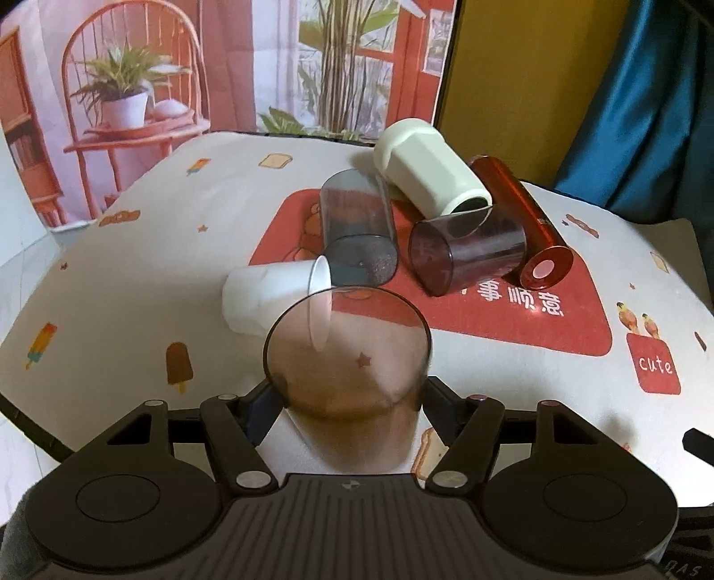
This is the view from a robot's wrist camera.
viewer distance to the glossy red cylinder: 28.2cm
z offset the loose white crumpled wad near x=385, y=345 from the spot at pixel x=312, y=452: not in view
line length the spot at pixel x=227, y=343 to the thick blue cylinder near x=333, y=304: not in this picture
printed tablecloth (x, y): x=112, y=277
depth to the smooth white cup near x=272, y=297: 19.9cm
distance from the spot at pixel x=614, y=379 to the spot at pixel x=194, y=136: 81.5cm
